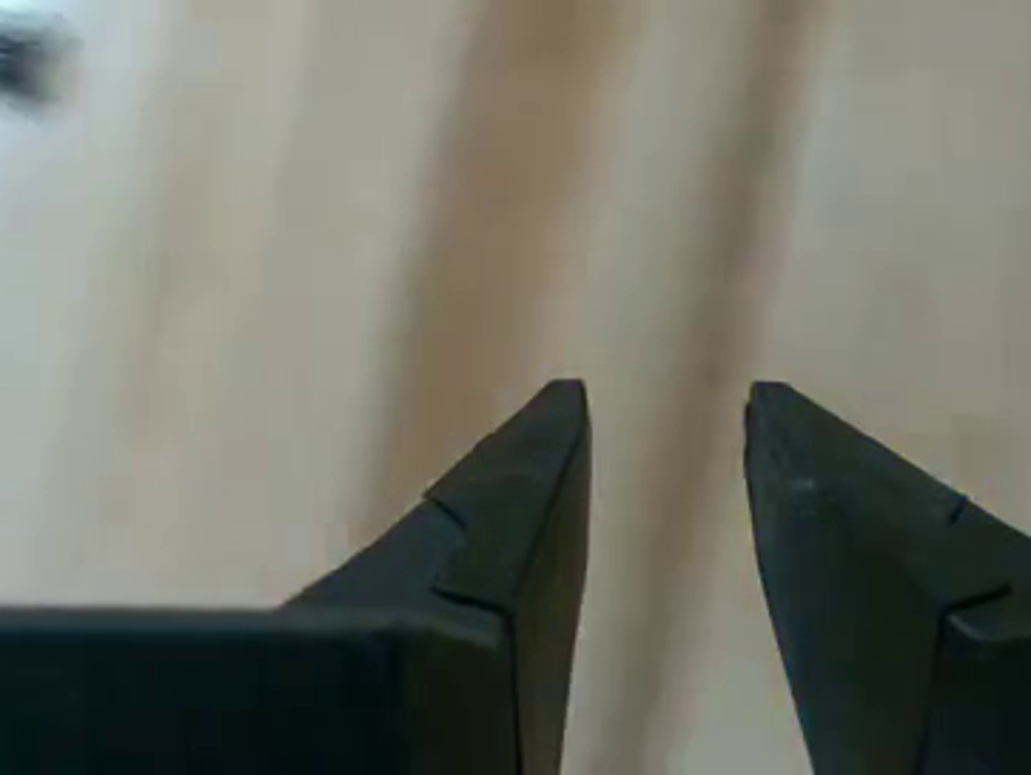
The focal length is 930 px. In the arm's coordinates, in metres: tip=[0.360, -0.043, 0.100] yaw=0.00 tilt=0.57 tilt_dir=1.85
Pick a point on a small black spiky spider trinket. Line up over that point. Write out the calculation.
Small black spiky spider trinket: at (7, 44)
Going straight down, the gripper lands at: (721, 439)
Offset right in the picture ≈ -0.200 m
Offset up in the picture ≈ 0.113 m
Picture right, in the arm's axes = (cos(yaw), sin(yaw)) = (cos(0.00), sin(0.00)) = (1.000, 0.000)
Picture up, in the arm's axes = (-sin(yaw), cos(yaw)) = (0.000, 1.000)
Move = offset right * picture right + offset up * picture up = -0.200 * (1.000, 0.000) + 0.113 * (0.000, 1.000) = (-0.200, 0.113) m
Target = tip + move = (0.360, -0.043) + (-0.200, 0.113) = (0.160, 0.070) m
Length of the move = sqrt((-0.200)^2 + 0.113^2) = 0.230 m
Lined up to begin with (within 0.02 m)? 0.230 >= 0.02, so no
